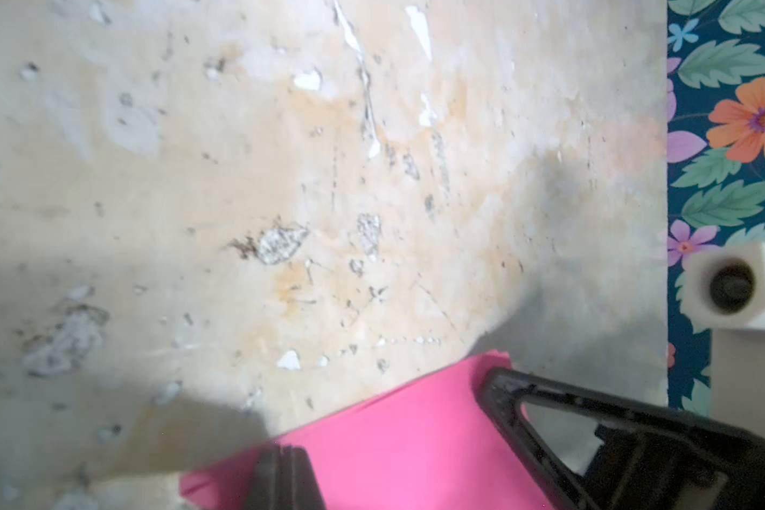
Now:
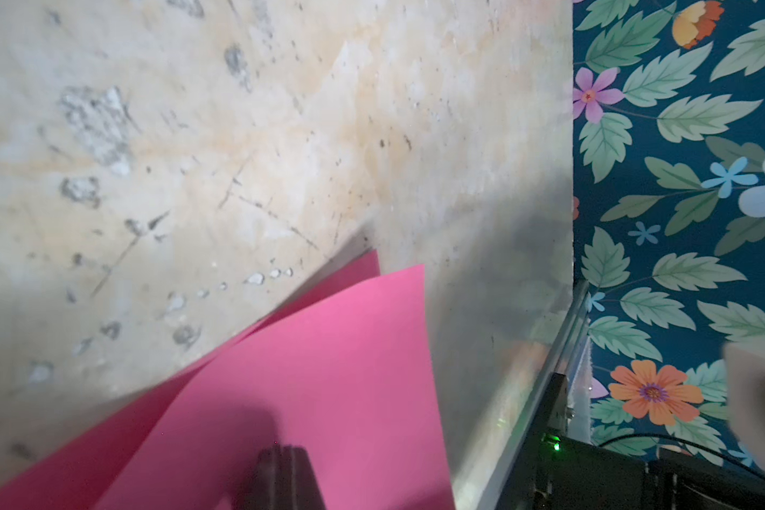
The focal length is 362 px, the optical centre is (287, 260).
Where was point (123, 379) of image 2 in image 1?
[353, 380]
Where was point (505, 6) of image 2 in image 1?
[602, 170]
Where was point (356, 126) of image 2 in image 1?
[488, 250]
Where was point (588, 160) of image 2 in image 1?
[684, 309]
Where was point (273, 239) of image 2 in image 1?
[433, 316]
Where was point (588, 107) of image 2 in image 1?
[684, 257]
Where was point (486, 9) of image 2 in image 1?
[586, 172]
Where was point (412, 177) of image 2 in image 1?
[521, 292]
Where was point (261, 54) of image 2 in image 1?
[442, 201]
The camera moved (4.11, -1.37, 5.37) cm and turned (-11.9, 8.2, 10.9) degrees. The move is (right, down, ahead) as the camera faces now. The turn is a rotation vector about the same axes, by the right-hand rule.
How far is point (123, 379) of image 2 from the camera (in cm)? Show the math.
In image 1: (353, 380)
Lens distortion: small
With the camera's turn undone = (353, 380) rotated by (11.9, -8.2, -10.9) degrees = (312, 291)
Parallax in x = 312 - 123 = 189 px
Pixels from centre = 312 - 287 = 25 px
Depth = (focal length × move right - pixels from centre × move ahead) / parallax = (362 × 4.11 - 25 × 5.37) / 189 = (1487.82 - 134.25) / 189 = 1353.57 / 189 = 7.2 cm
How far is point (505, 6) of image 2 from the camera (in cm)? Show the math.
In image 1: (602, 170)
Lens distortion: small, but non-square pixels can throw off triangulation
Depth by eye ≈ 21.9 cm
